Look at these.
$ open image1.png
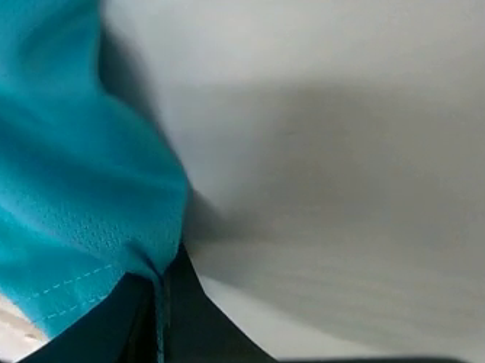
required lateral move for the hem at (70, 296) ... Left.
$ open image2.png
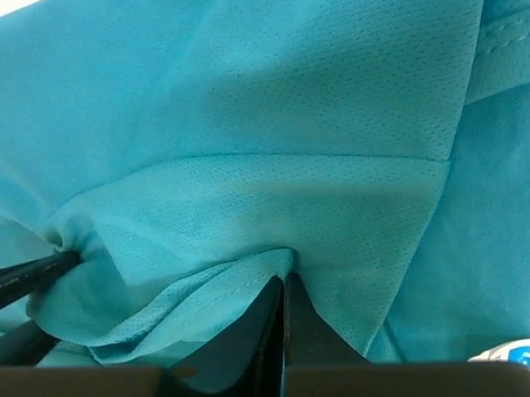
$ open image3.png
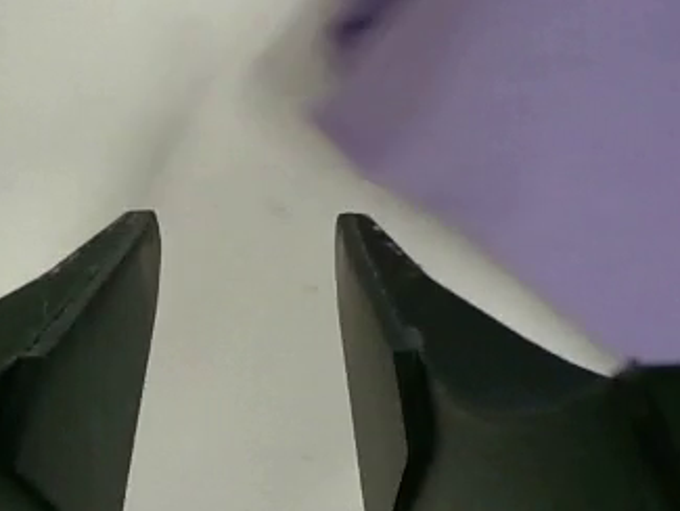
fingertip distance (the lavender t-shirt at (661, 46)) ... 0.122 m.
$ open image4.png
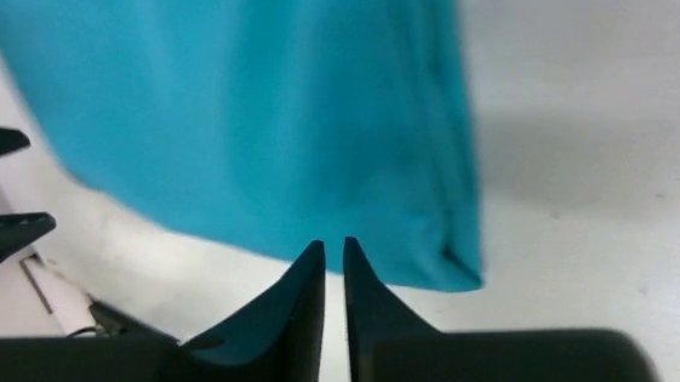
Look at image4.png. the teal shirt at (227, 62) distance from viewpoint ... 0.173 m.
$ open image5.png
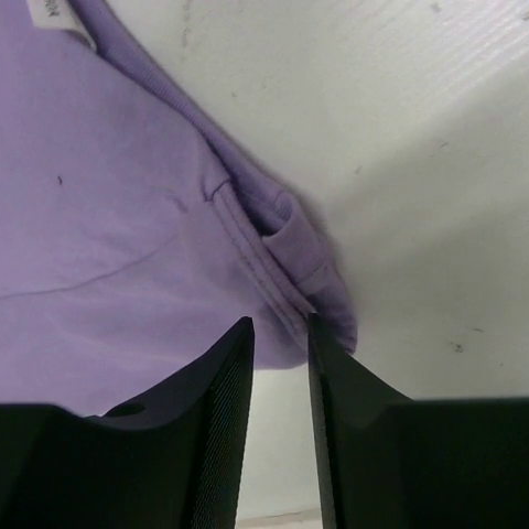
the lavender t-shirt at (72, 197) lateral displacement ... Left by 0.089 m.
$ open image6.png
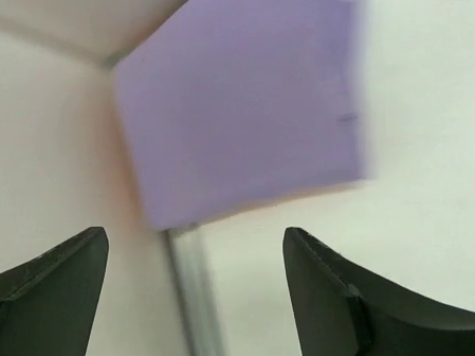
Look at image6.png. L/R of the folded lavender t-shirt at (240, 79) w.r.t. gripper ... Right.
